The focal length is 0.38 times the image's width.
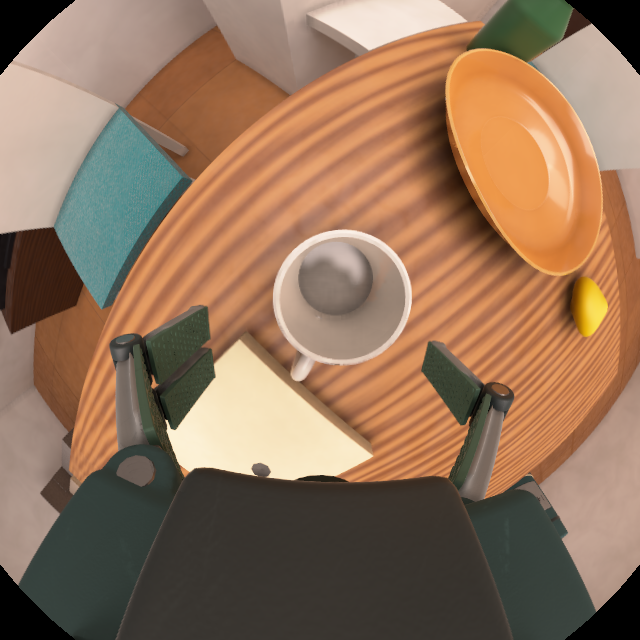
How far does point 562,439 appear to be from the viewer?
33.0 cm

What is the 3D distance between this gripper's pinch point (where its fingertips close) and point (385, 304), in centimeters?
6.1

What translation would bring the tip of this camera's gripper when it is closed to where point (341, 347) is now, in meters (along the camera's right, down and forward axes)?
(0.016, -0.004, -0.008)

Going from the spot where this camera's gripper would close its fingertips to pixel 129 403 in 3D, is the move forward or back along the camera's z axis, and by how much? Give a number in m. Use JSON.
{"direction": "back", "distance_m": 0.111}

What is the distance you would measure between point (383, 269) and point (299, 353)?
3.87 inches

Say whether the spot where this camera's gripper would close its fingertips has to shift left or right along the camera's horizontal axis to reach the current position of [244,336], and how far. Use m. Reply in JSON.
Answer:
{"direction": "left", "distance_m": 0.074}

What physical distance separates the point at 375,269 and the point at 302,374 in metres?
0.108

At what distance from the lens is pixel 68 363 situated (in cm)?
116.0

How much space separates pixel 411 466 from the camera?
0.315 metres

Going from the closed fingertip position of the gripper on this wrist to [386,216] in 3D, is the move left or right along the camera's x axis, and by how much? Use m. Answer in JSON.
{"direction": "right", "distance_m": 0.064}

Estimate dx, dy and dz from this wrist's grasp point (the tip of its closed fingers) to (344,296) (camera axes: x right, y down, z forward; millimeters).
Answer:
(24, -45, 54)

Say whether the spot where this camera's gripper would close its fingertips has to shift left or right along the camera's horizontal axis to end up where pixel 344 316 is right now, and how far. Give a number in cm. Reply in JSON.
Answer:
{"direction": "right", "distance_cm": 2.4}

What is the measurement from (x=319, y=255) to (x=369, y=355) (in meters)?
0.111

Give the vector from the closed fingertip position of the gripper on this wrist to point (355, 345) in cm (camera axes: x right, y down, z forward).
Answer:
(2.6, -0.5, -0.8)

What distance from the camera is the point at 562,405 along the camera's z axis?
0.956 ft

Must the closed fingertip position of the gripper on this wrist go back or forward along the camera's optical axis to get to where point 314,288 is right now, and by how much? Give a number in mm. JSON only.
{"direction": "forward", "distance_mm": 52}

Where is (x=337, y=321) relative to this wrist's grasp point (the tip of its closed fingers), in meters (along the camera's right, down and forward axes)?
(0.017, -0.022, 0.043)

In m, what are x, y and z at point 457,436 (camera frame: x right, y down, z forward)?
(0.207, 0.176, 0.296)

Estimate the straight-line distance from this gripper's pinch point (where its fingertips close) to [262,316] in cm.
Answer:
9.2

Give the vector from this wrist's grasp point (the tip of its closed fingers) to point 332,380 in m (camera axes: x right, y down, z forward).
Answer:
(0.015, 0.044, 0.089)
